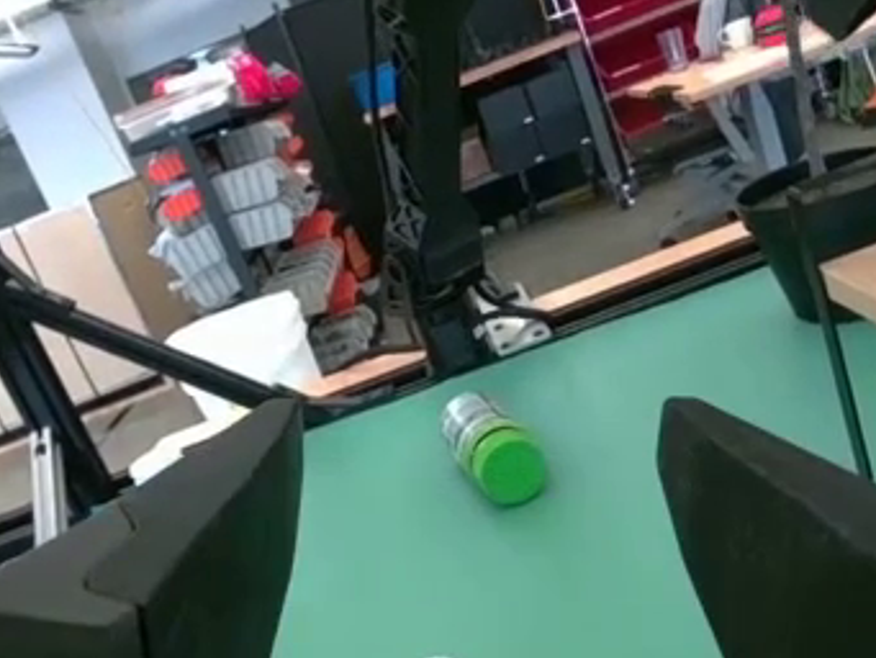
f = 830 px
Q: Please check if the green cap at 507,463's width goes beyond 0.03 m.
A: yes
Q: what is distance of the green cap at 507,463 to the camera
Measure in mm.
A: 516
